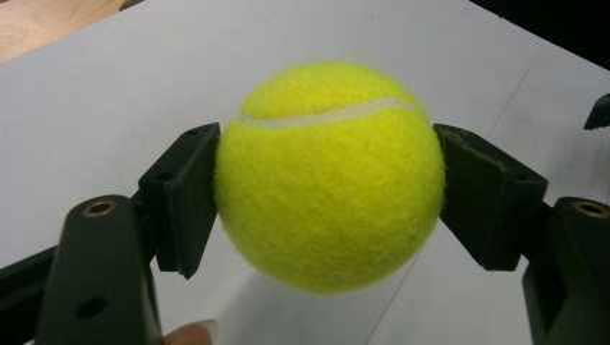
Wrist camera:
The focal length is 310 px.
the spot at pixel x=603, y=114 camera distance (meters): 0.200
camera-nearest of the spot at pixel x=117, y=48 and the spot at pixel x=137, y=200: spot at pixel x=137, y=200
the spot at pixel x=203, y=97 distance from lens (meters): 0.227
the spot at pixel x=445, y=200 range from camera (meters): 0.102
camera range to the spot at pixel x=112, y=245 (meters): 0.063
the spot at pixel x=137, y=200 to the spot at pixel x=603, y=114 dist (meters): 0.268
